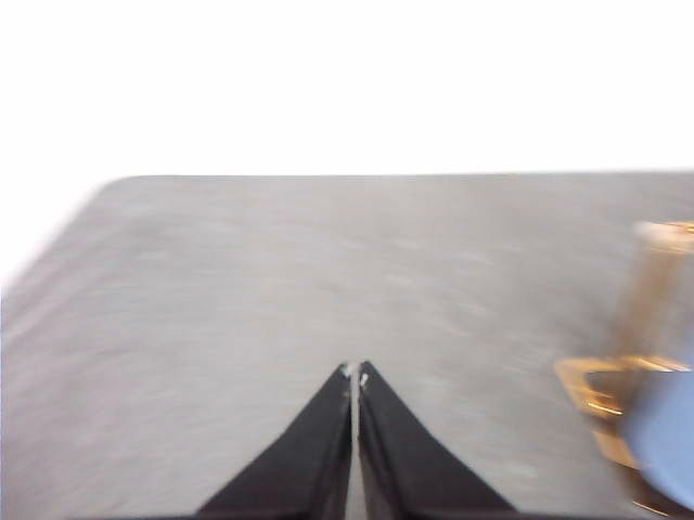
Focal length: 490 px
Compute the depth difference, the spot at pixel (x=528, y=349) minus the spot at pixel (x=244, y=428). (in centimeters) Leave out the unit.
6.6
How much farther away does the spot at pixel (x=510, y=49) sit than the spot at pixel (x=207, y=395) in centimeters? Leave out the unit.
23.6
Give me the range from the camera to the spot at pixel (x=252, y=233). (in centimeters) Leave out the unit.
63.3
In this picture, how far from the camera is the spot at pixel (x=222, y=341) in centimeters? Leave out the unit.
47.3
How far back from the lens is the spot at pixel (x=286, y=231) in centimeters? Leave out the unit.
63.7
